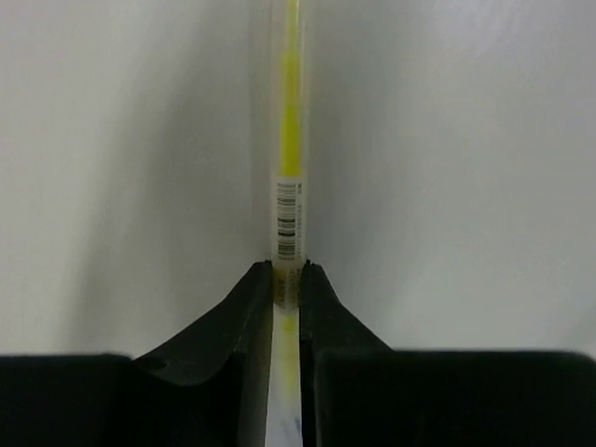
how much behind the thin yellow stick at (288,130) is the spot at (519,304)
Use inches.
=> 1.5 inches
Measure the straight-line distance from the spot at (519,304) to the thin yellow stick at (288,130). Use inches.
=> 4.1 inches
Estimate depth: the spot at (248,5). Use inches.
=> 4.5 inches
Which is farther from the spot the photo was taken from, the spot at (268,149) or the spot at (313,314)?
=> the spot at (268,149)
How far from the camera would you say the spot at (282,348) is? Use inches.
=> 6.0 inches
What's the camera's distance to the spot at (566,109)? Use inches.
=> 5.2 inches
